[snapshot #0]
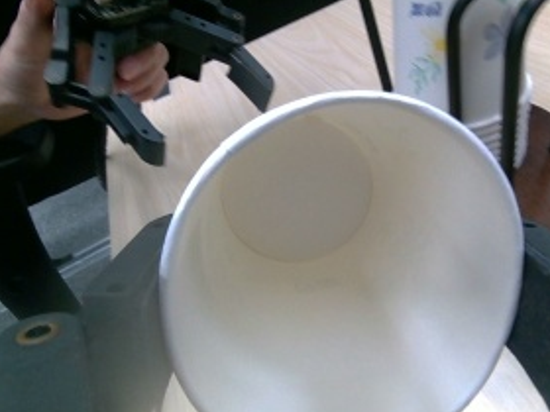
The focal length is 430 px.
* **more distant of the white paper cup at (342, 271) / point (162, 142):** point (162, 142)
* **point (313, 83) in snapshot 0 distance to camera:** 401 mm
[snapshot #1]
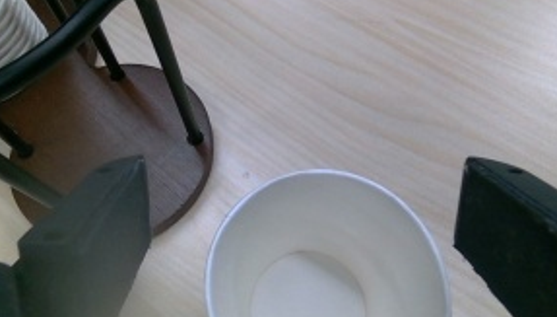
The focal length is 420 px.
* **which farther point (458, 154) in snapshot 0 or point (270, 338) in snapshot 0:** point (270, 338) in snapshot 0
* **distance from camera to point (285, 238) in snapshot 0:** 145 mm
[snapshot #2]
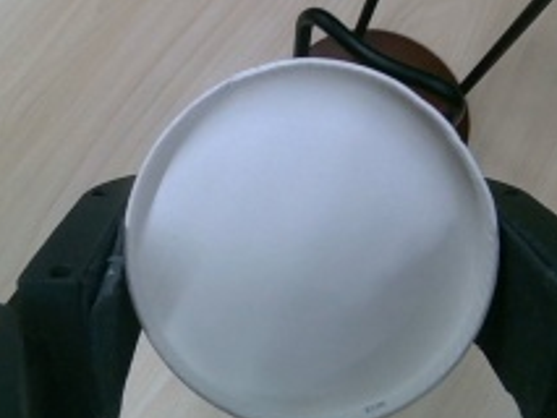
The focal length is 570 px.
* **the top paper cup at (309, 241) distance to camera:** 84 mm
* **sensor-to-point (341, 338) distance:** 84 mm
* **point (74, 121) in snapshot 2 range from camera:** 315 mm
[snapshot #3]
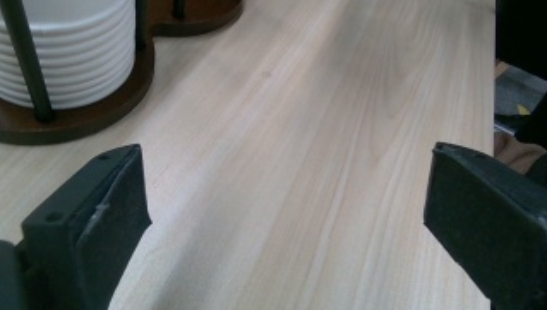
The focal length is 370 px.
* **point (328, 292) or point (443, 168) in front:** point (443, 168)
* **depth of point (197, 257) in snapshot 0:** 94 mm
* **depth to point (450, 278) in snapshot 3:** 185 mm
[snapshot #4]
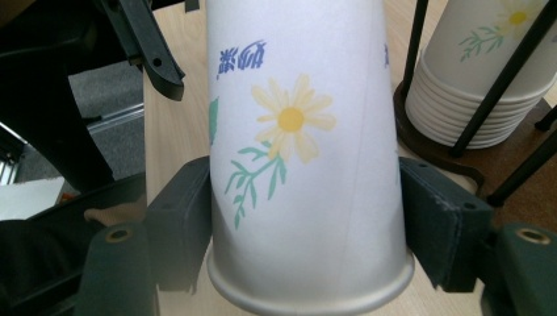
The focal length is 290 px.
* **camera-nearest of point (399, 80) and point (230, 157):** point (230, 157)
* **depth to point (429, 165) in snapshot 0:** 89 mm
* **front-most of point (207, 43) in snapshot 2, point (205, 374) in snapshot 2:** point (205, 374) in snapshot 2
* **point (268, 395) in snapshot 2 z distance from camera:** 83 mm
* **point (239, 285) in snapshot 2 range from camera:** 84 mm
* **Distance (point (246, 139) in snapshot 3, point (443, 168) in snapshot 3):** 124 mm
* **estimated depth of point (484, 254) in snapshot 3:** 76 mm
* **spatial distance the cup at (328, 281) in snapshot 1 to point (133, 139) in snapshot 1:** 124 mm
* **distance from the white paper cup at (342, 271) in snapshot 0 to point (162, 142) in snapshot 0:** 128 mm
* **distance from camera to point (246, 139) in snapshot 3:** 196 mm
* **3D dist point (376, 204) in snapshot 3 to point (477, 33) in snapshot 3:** 228 mm
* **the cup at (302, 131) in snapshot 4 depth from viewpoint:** 57 mm
